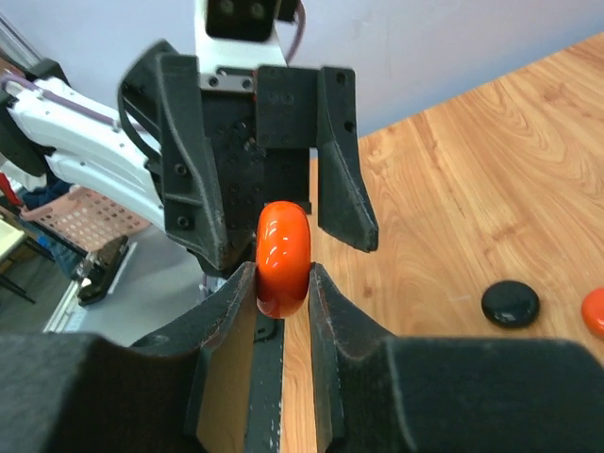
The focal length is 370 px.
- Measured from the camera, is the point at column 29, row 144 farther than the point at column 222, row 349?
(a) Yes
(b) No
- a
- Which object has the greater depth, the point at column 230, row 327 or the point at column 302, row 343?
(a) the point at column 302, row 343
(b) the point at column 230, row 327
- a
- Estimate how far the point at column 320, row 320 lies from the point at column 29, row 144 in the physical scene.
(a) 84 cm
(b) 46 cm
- b
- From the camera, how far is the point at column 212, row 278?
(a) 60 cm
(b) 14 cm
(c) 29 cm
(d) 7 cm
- a
